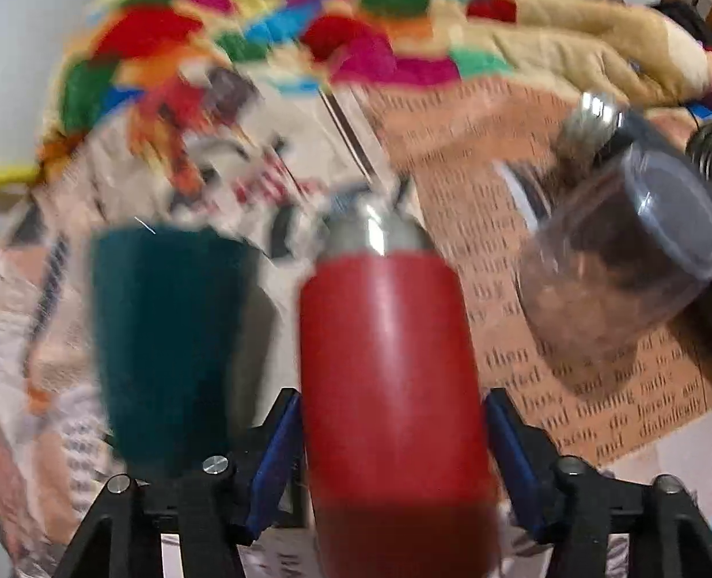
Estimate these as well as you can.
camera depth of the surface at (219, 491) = 6.7 centimetres
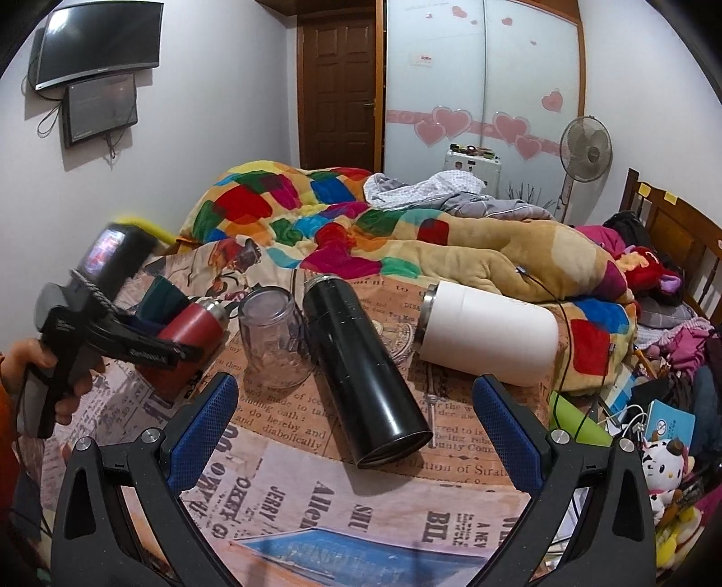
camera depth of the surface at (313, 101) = 226.4 centimetres
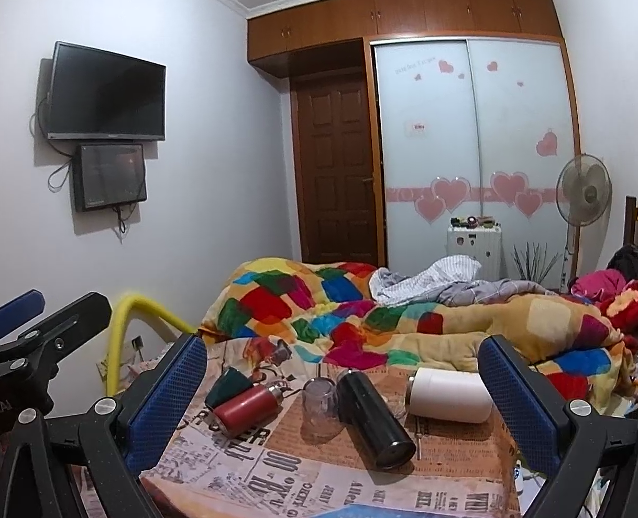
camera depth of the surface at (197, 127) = 190.8 centimetres
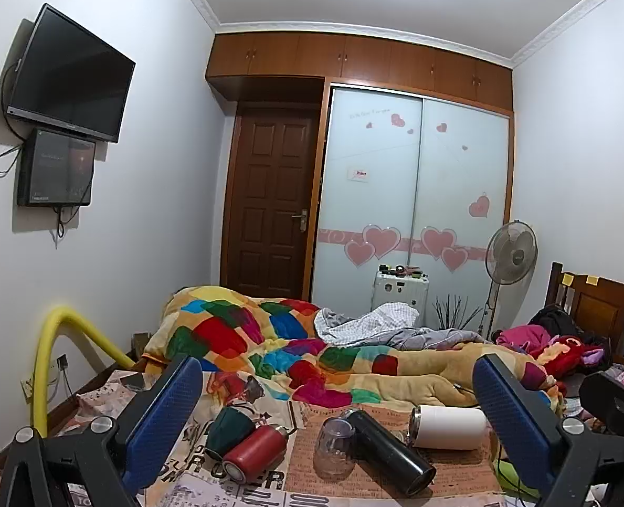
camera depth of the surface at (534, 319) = 145.0 centimetres
